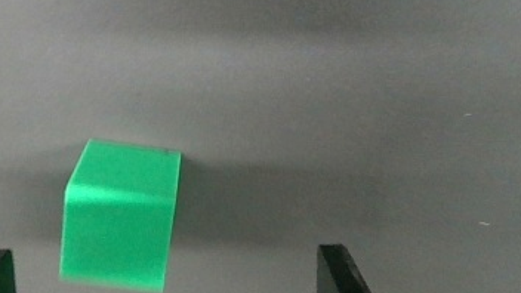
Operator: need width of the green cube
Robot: 3 centimeters
